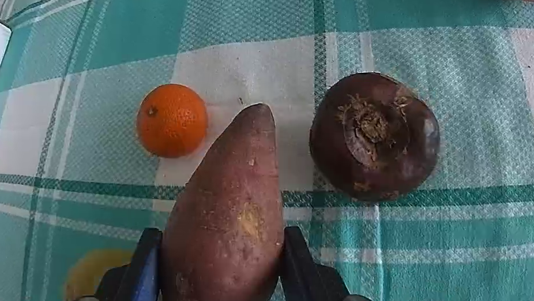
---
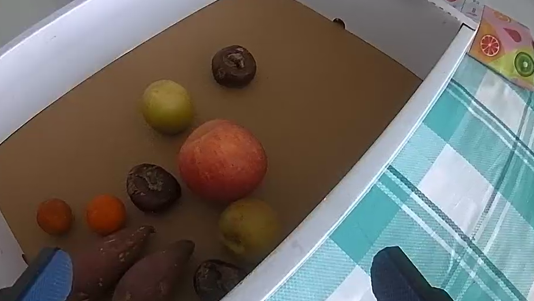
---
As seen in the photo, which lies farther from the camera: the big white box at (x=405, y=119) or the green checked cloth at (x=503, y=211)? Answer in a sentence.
Of the big white box at (x=405, y=119) and the green checked cloth at (x=503, y=211), the one farther from the camera is the green checked cloth.
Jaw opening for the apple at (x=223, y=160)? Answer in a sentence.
Width-wise, the apple at (x=223, y=160) comes in at 64 mm.
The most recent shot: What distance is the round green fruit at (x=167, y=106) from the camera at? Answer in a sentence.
The picture puts the round green fruit at (x=167, y=106) at a depth of 313 mm.
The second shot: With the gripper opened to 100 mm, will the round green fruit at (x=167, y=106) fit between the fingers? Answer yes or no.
Yes.
